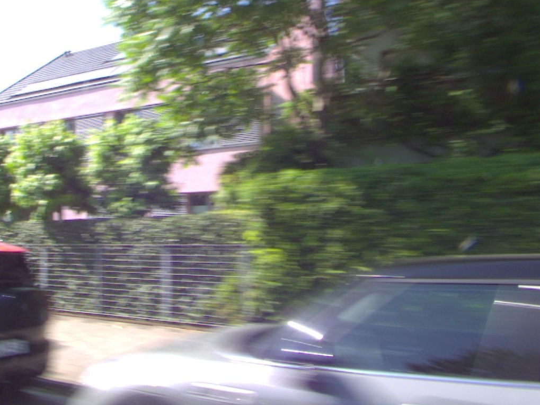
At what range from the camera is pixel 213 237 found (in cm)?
809

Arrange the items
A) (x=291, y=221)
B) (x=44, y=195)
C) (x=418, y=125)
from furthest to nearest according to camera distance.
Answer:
1. (x=418, y=125)
2. (x=44, y=195)
3. (x=291, y=221)

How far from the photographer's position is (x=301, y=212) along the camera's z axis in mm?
7338

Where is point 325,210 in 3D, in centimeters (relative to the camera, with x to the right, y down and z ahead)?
(70, 10, 707)

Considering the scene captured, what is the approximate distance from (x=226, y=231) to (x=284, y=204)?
1146 millimetres

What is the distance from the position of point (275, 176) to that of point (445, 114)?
498 cm

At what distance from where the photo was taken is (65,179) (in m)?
9.80

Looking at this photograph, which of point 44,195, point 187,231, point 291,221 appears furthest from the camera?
point 44,195

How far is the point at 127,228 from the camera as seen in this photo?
29.0ft

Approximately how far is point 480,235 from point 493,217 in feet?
0.77

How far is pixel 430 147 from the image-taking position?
1074 centimetres

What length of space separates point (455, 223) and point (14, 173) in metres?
8.20

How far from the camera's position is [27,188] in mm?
9479

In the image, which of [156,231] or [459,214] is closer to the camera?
[459,214]

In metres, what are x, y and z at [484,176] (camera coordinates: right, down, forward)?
(2.44, -0.27, 6.58)

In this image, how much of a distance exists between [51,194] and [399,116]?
7050 millimetres

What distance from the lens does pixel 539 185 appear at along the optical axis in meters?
6.32

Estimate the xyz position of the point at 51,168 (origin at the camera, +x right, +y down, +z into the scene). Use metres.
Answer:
(-4.20, -0.65, 9.60)

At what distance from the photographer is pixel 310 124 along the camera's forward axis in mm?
11694

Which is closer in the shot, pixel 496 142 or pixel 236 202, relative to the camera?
pixel 236 202

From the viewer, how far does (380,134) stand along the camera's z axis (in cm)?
1140

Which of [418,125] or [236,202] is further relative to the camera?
[418,125]

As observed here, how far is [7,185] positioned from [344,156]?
735cm
